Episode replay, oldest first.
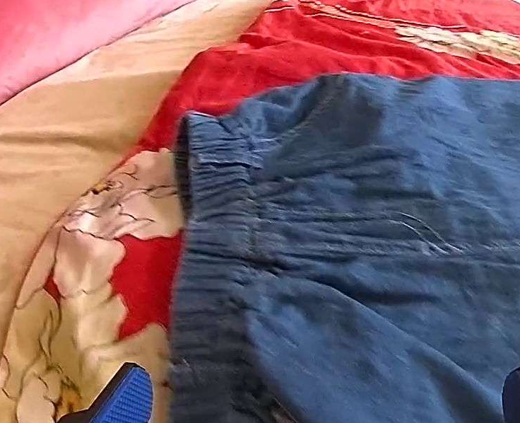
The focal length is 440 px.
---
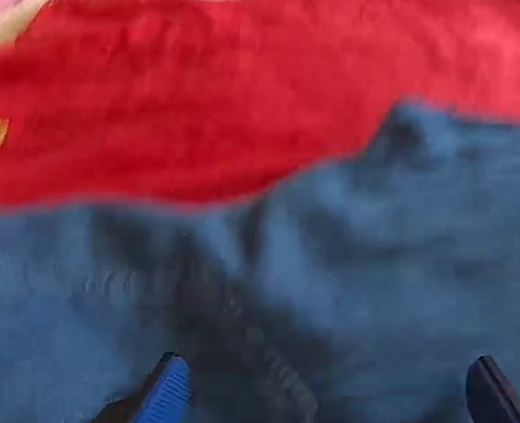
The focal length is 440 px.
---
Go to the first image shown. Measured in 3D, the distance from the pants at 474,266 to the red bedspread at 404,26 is 39.4 cm.
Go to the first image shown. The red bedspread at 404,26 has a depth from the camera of 48.6 cm.
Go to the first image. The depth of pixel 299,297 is 18.2 cm.
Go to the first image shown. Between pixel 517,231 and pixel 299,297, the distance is 13.3 cm.
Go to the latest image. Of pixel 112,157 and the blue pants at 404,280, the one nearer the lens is the blue pants at 404,280.
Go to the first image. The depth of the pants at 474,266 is 19.9 cm.
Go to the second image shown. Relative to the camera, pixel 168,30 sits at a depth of 29.3 cm.
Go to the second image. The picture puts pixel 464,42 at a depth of 29.5 cm.
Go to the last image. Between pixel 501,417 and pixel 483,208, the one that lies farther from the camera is pixel 483,208.
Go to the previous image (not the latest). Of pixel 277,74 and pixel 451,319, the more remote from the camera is pixel 277,74.
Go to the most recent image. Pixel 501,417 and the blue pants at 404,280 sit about 6.5 cm from each other.
